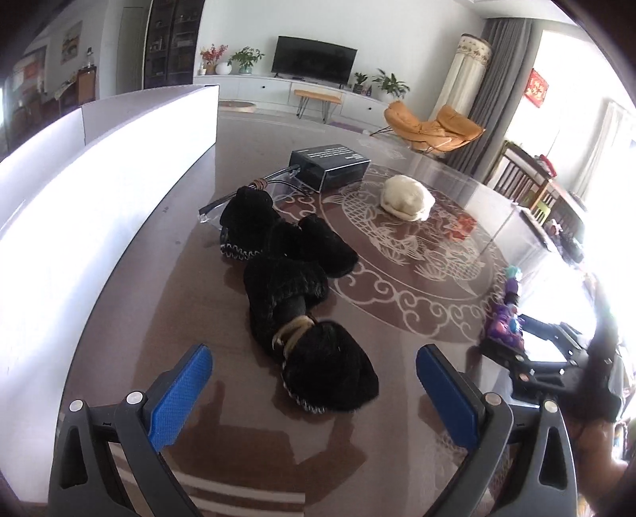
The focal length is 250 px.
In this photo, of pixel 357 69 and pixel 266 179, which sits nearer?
pixel 266 179

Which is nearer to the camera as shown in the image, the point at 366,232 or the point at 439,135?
the point at 366,232

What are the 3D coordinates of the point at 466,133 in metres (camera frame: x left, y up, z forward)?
(-1.378, 1.278, 1.586)

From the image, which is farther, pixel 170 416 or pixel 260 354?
pixel 260 354

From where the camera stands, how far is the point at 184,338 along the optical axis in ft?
0.439

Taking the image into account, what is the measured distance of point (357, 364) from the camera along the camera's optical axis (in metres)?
0.103

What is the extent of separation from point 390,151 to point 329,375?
0.507m

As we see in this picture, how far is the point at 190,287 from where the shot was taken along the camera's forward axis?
6.21 inches

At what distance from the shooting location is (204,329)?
14.2cm

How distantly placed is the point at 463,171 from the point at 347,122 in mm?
1382

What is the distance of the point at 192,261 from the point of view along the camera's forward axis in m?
0.172

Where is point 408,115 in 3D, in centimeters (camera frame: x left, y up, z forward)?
(-84.4, 141.1, 169.2)

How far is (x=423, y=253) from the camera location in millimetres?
244

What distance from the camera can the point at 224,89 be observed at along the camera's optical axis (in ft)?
6.690

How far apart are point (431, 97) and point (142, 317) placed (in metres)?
3.212

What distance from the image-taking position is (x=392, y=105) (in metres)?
1.713

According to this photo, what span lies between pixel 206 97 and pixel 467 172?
269.7 cm
